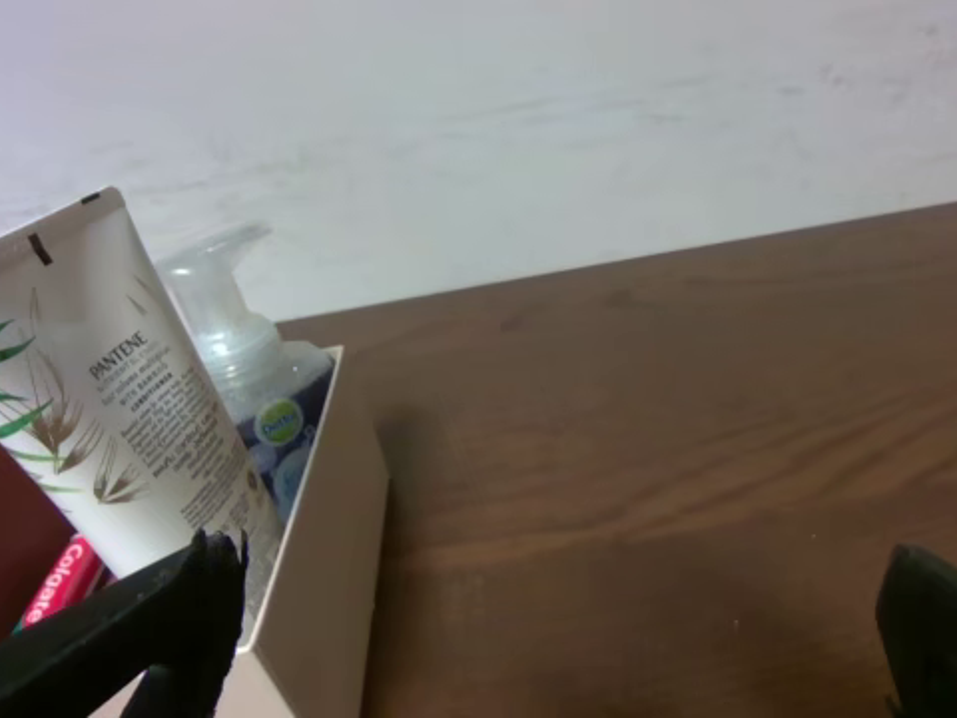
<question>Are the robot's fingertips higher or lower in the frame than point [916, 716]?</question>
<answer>Higher.</answer>
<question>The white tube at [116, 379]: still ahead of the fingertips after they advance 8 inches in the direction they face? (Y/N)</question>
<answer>N.</answer>
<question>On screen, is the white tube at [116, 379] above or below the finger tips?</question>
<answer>Above.</answer>
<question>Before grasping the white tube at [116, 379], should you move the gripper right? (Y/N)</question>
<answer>N.</answer>
